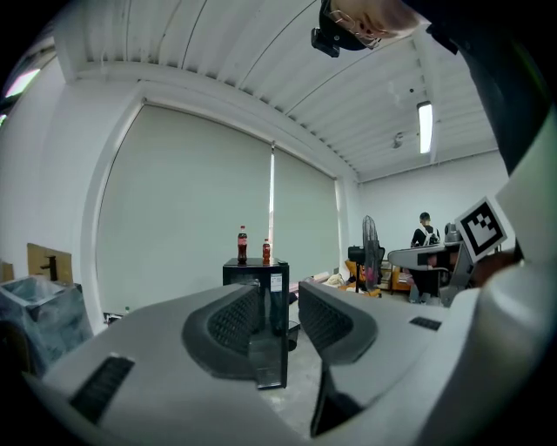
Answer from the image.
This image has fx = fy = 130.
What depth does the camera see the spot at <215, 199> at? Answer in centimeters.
117.7 cm
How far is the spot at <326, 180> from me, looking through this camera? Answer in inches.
98.6 in
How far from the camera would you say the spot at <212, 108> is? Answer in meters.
1.082 m
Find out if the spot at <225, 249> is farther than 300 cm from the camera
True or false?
False
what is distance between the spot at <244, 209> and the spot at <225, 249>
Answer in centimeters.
45.9 cm
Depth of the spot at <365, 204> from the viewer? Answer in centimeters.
312.1 cm
